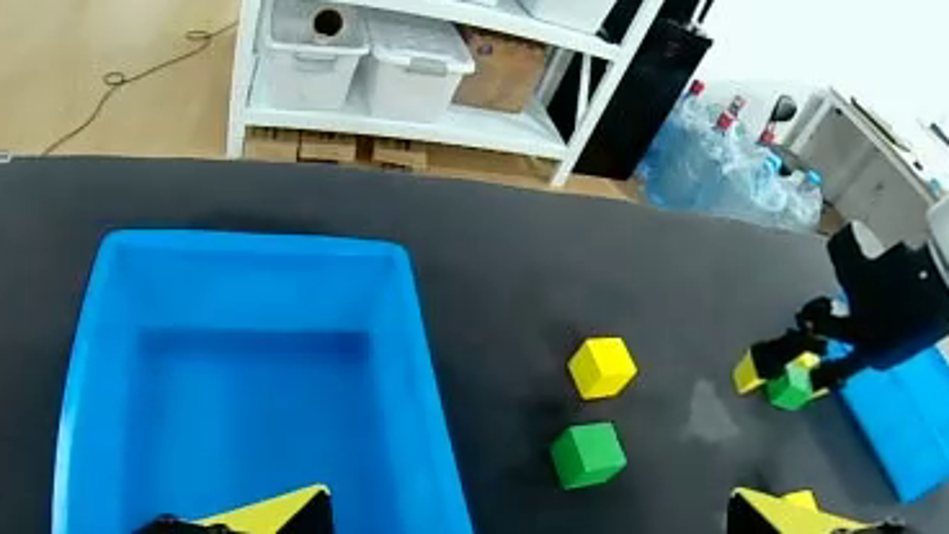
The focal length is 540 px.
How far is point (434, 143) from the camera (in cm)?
180.9
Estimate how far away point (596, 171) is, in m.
2.071
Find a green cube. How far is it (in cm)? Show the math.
Position in the image: (586, 452)
Endpoints: (554, 465), (620, 443)
Apparent span = √((620 - 554)² + (465 - 443)²) = 70 px
Actual span ≈ 4.1 cm
Depth = focal length × actual span / apparent span = 540 × 4.1 / 70 = 31.6 cm
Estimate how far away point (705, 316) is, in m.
0.494
